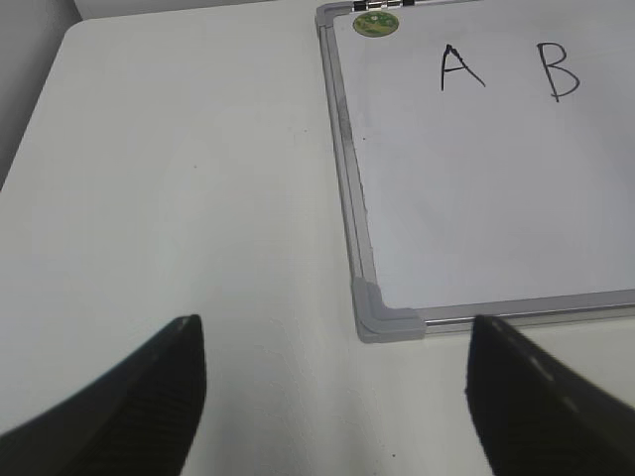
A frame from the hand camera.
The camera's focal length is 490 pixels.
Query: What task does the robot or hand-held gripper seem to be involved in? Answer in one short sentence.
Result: It seems to be writing on or wiping a small whiteboard.
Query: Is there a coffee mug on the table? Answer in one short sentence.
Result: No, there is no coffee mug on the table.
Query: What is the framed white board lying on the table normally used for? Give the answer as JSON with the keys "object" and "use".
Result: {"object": "whiteboard", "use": "writing or drawing with erasable markers"}
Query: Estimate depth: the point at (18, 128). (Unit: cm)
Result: 58.0
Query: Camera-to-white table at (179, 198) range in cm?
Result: 46.1
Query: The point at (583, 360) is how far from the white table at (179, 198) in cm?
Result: 35.9
